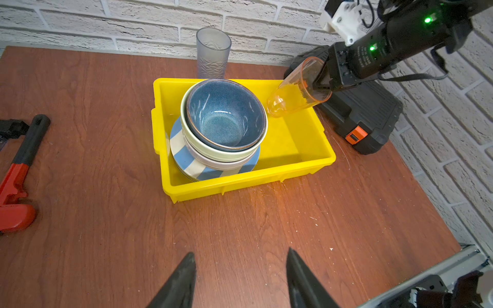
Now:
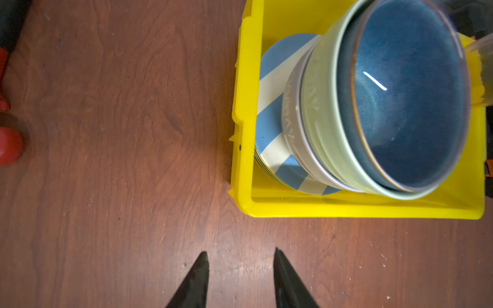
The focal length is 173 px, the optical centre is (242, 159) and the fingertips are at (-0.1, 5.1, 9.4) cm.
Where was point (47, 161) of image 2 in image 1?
[50, 220]
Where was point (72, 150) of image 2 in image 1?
[66, 209]
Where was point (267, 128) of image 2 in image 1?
[185, 157]
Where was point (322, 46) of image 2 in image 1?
[180, 113]
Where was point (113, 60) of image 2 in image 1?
[90, 152]
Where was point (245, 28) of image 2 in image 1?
[152, 113]
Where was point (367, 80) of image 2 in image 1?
[228, 114]
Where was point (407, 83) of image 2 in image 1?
[241, 108]
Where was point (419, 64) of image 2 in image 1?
[241, 100]
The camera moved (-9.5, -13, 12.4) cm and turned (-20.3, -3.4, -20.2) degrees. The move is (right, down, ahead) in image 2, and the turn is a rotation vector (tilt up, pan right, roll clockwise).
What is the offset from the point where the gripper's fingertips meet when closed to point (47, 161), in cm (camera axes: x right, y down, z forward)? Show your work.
In image 1: (50, 220)
Lens distortion: small, but non-square pixels can throw off triangulation
Depth by eye: about 19.0 cm
Right of the camera = (x - centre x) * depth / focal length = (47 - 242) * 19.0 / 173 = -21.4 cm
Down from the camera = (y - centre y) * depth / focal length = (161 - 159) * 19.0 / 173 = 0.2 cm
From the fingertips = (right, down, depth) - fingertips = (-21.4, 0.2, 19.0) - (-0.1, 5.1, 9.4) = (-21.3, -4.9, 9.6) cm
Between the fingers? no
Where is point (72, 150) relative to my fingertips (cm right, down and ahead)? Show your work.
In image 1: (66, 209)
Lens distortion: small, but non-square pixels can throw off triangulation
Depth by eye: about 19.6 cm
Right of the camera = (x - centre x) * depth / focal length = (72 - 242) * 19.6 / 173 = -19.3 cm
Down from the camera = (y - centre y) * depth / focal length = (150 - 159) * 19.6 / 173 = -1.0 cm
From the fingertips = (right, down, depth) - fingertips = (-19.3, -1.0, 19.6) - (-0.1, 5.1, 9.4) = (-19.2, -6.1, 10.2) cm
Between the fingers? no
